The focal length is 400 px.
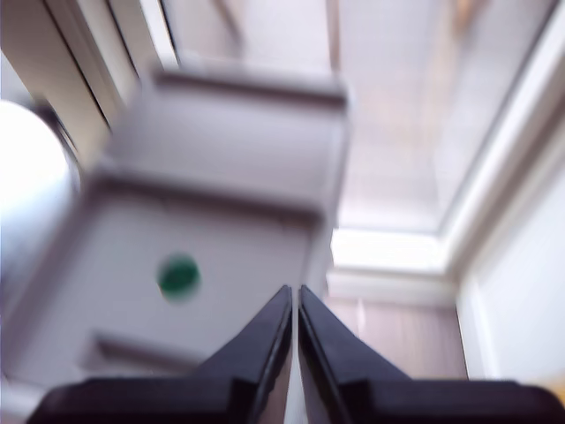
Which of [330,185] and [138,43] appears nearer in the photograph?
[330,185]

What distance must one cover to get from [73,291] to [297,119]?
26.5 centimetres

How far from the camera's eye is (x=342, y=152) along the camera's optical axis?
0.411 m

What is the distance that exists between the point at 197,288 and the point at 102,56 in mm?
418

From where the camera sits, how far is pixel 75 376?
0.963 ft

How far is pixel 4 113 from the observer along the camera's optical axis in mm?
462

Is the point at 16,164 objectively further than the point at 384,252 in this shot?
No

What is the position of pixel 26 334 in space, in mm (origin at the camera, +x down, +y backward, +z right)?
(95, -313, -204)

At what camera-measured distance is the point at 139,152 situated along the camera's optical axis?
1.332ft

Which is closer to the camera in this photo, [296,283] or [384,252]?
[296,283]

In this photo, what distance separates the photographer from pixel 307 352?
104 millimetres

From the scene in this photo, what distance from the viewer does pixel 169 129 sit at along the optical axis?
0.422 meters

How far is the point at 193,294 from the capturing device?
32.8 cm

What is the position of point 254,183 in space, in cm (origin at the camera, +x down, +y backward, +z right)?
(-2.8, -38.5, -3.2)

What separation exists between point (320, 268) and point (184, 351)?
0.410 ft

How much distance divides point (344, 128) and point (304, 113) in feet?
0.153

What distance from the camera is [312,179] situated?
15.10 inches

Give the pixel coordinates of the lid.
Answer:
[231, 141]
